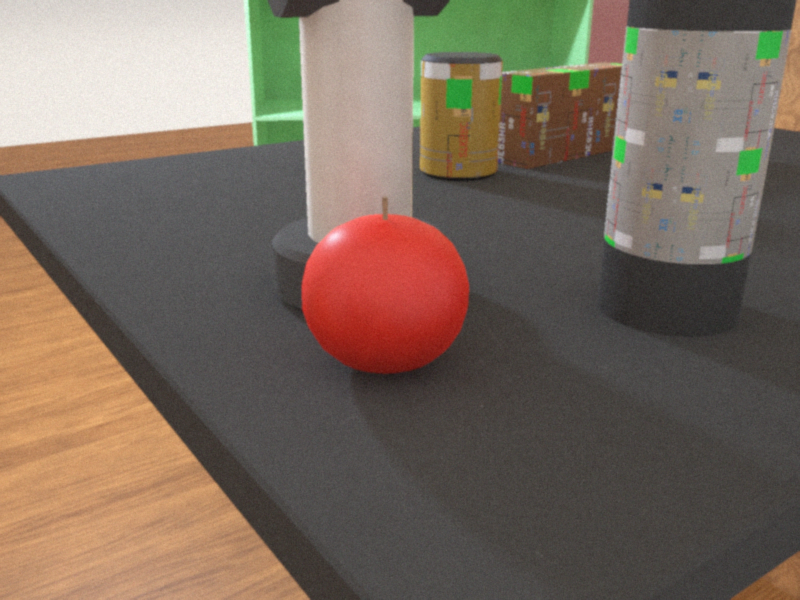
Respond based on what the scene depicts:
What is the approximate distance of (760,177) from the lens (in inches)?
15.16

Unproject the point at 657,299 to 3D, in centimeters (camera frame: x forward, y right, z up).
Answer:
(40.2, 13.3, 0.0)

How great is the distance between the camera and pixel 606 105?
2.716 feet

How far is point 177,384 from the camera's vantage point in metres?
0.356

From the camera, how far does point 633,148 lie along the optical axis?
0.389 meters

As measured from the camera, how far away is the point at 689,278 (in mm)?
393

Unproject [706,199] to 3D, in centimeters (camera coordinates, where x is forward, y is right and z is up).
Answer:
(37.7, 14.8, 4.9)

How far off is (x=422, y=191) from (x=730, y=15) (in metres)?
0.366

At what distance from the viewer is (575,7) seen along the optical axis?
1955 millimetres

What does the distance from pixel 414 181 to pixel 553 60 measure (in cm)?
159.5

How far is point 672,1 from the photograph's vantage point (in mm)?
355

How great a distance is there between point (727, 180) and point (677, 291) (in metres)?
0.060

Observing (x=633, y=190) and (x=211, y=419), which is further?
(x=633, y=190)

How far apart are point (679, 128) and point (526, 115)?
0.398m

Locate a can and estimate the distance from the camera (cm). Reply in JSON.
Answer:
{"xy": [460, 115], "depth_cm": 69.8}

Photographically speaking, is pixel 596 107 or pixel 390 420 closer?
pixel 390 420

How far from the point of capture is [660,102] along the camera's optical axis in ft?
1.217

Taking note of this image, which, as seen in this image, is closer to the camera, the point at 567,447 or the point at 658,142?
the point at 567,447
